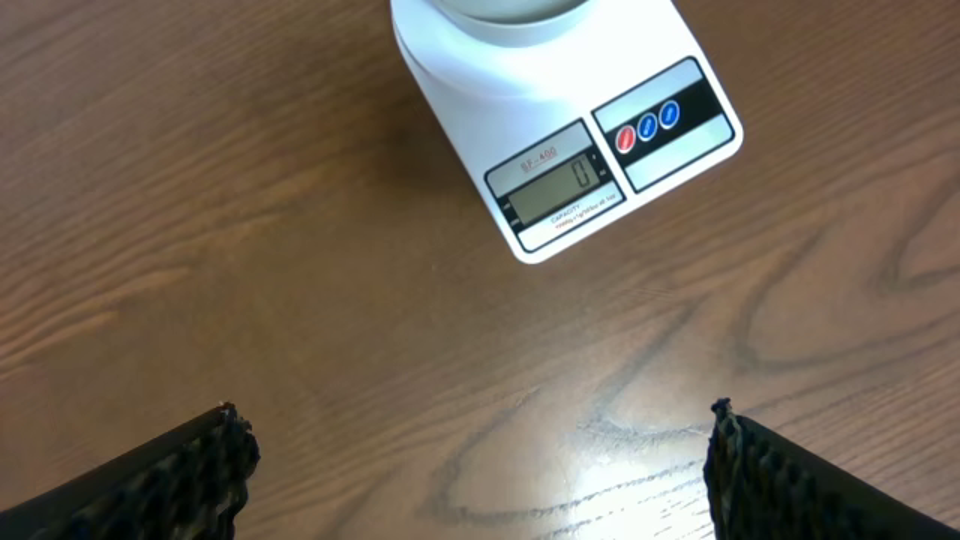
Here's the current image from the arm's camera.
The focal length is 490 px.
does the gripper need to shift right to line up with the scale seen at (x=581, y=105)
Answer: yes
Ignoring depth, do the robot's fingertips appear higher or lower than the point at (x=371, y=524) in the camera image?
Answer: The robot's fingertips are higher in the camera image.
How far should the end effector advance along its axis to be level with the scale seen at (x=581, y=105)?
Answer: 22.5 cm ahead.
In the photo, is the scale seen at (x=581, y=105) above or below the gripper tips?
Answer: The scale seen at (x=581, y=105) appears above the gripper tips in the photo.
